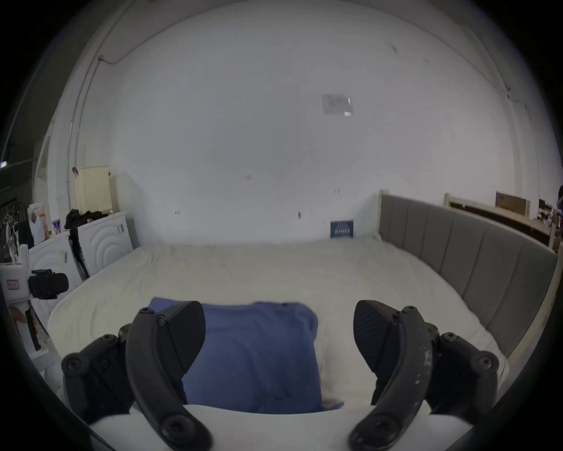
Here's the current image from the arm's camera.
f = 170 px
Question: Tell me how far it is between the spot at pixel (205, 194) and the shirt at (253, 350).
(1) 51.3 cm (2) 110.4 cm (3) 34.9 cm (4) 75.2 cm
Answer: (2)

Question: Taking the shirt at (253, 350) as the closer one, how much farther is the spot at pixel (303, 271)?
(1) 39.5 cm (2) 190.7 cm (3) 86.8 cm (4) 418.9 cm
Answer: (1)

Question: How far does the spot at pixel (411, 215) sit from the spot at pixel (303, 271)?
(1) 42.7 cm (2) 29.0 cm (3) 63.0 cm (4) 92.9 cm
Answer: (3)

